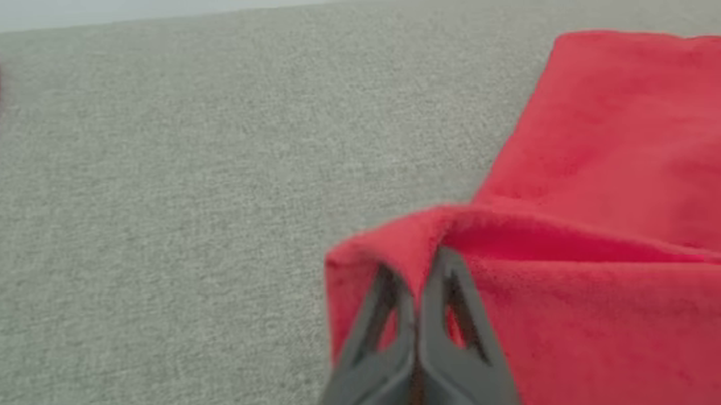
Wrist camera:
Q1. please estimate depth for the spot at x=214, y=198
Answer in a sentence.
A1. The depth of the spot at x=214, y=198 is 21.3 cm.

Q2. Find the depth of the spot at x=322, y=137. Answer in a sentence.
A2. The spot at x=322, y=137 appears at a camera distance of 23.7 cm.

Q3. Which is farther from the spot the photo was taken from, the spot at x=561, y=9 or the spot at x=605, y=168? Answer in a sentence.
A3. Checking the spot at x=561, y=9 against the spot at x=605, y=168, the farther from the camera turns out to be the spot at x=561, y=9.

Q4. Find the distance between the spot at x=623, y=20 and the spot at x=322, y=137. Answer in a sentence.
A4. As the crow flies, the spot at x=623, y=20 to the spot at x=322, y=137 is 18.5 cm.

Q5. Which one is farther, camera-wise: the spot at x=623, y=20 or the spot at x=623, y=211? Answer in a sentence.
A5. Depth comparison of the spot at x=623, y=20 and the spot at x=623, y=211: the farther is the spot at x=623, y=20.

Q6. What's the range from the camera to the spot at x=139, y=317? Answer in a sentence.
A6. The spot at x=139, y=317 appears at a camera distance of 17.8 cm.

